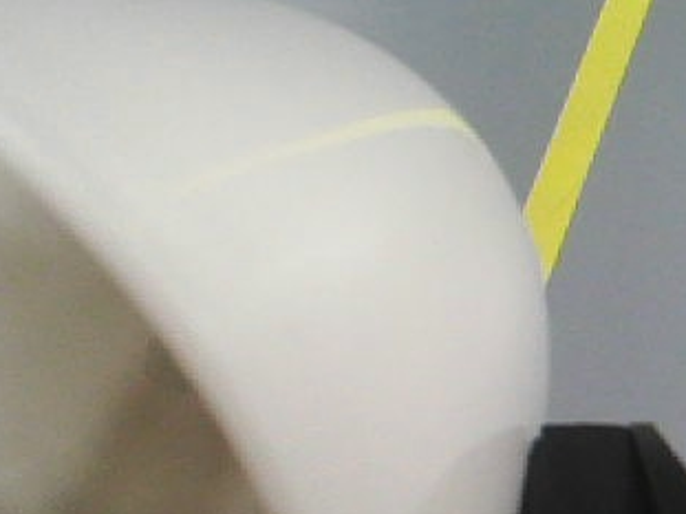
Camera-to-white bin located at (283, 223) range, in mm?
89 millimetres
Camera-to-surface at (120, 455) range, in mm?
178 millimetres
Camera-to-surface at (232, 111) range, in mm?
95 millimetres
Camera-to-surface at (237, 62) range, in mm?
103 millimetres
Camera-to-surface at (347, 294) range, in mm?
91 millimetres
